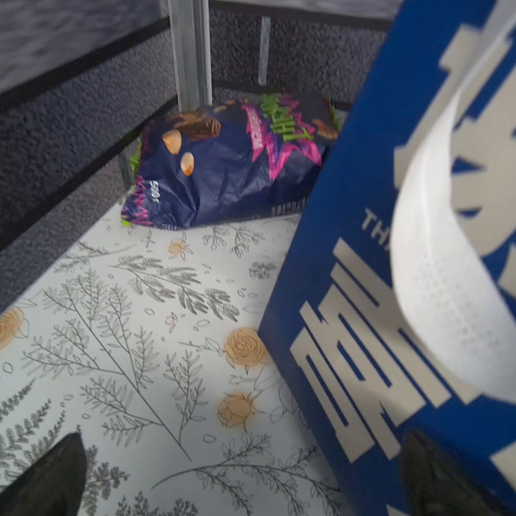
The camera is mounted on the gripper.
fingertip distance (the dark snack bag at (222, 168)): 21.2 cm
